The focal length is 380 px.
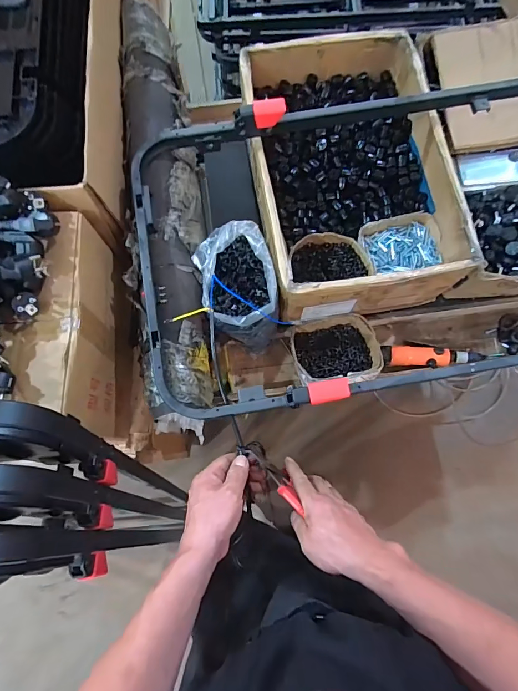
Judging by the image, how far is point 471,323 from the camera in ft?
2.800

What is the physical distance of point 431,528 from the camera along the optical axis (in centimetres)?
122.9

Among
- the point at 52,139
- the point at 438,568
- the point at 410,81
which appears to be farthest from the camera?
the point at 438,568

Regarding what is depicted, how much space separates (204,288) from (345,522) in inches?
15.95

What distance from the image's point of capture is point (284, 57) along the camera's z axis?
30.89 inches

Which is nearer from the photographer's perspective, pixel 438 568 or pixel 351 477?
pixel 438 568

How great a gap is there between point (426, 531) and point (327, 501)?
939 mm

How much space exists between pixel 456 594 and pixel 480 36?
1.042 metres

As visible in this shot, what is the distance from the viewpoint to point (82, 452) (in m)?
0.537

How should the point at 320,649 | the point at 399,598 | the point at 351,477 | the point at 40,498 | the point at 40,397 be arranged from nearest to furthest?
the point at 320,649 < the point at 399,598 < the point at 40,498 < the point at 40,397 < the point at 351,477

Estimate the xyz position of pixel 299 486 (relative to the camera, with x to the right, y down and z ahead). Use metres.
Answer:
(0.056, 0.198, 0.539)

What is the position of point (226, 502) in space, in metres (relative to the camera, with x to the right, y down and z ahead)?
(-0.040, 0.193, 0.472)

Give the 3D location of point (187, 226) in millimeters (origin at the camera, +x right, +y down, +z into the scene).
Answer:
(-124, -207, 668)

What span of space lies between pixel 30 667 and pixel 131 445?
43.96 inches

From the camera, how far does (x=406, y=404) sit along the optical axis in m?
1.361

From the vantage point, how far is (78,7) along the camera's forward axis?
0.662 m

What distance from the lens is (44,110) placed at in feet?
1.853

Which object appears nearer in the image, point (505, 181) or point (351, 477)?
point (505, 181)

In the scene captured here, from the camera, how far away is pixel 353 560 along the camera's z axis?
44.1 cm

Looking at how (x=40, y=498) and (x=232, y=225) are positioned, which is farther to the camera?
(x=232, y=225)

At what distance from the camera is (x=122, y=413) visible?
74.6 cm

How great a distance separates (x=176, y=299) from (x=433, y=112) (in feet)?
1.959
